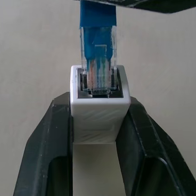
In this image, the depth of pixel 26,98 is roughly 0.104 metres.
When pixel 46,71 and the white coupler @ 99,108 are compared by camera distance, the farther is pixel 46,71.
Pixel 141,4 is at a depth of 0.062 metres.
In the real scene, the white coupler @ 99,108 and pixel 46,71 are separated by 0.052 metres, point to point.
